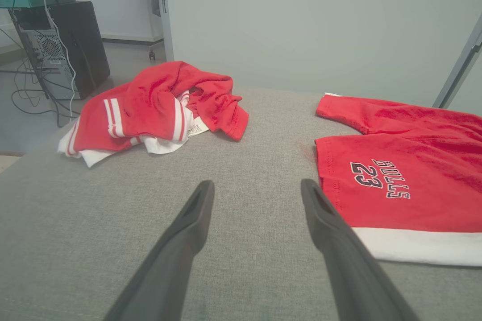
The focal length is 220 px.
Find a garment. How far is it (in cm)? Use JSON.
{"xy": [147, 112], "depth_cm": 27.0}
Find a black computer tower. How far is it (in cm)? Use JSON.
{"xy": [73, 16], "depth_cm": 106.0}
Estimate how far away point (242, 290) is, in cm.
16.3
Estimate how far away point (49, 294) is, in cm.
15.0
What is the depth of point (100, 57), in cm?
136.3
